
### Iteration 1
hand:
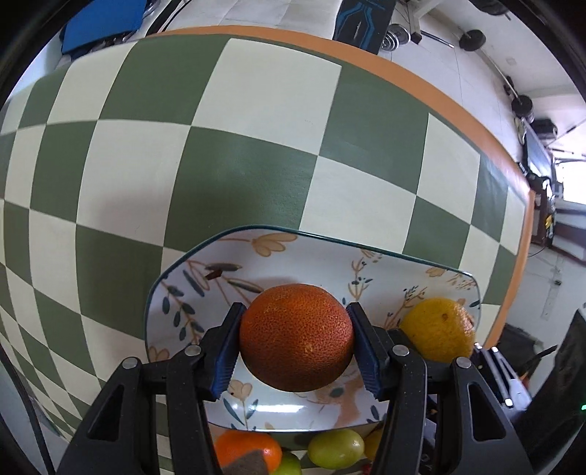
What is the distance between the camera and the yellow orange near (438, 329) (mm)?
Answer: 109 mm
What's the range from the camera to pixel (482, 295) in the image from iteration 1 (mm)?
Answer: 194 mm

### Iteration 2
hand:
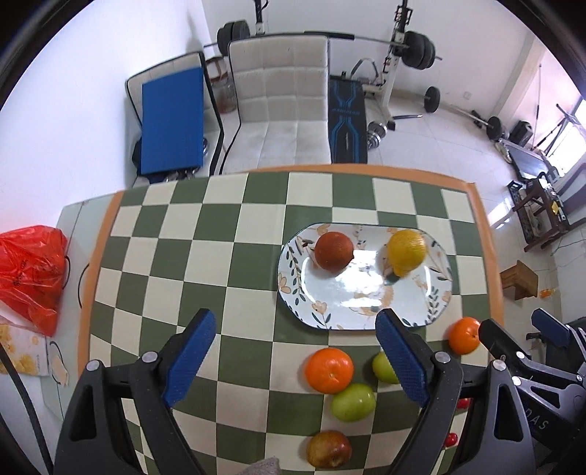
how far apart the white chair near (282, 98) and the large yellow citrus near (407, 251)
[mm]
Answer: 865 mm
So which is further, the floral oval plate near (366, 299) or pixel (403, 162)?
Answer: Pixel (403, 162)

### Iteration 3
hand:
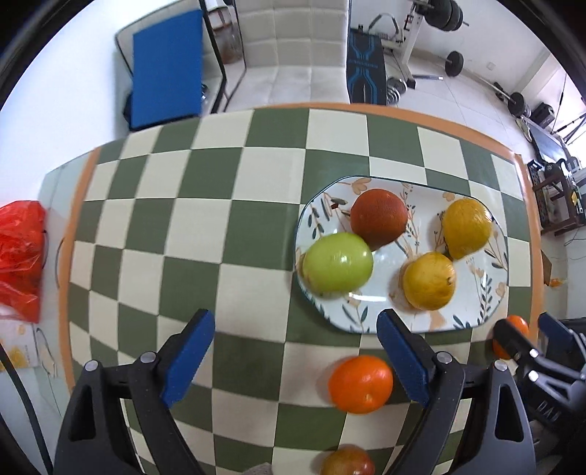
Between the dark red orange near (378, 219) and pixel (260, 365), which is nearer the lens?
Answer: The dark red orange near (378, 219)
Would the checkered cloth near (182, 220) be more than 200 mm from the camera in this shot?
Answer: Yes
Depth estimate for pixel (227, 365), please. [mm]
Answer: 221 mm
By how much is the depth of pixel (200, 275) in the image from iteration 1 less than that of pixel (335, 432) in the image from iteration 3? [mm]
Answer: 88 mm
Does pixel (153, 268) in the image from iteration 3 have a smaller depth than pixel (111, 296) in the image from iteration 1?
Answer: No
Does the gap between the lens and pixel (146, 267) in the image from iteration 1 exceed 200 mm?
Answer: No
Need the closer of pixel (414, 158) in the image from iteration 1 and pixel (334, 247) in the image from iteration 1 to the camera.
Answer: Pixel (334, 247) in the image from iteration 1
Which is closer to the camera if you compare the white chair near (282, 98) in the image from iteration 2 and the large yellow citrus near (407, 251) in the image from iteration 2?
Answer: The large yellow citrus
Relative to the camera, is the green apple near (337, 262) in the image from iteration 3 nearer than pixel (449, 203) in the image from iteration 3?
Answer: Yes
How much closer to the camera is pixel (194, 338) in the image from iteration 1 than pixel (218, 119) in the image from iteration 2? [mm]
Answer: 757 mm
